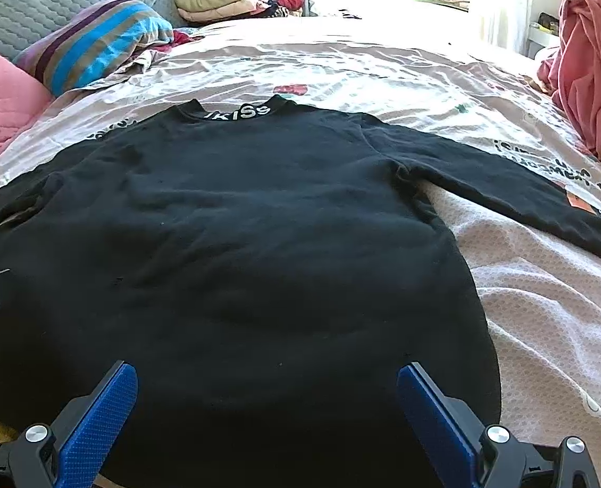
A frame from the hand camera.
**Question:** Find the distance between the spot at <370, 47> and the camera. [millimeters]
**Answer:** I'd estimate 705 millimeters.

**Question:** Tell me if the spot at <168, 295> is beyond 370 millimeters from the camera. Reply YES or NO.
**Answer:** NO

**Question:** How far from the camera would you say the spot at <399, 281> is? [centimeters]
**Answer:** Its depth is about 18.8 centimeters.

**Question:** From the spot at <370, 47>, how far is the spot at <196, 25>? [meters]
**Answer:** Close to 1.468 meters.

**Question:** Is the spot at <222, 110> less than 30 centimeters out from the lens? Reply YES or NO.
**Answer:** NO

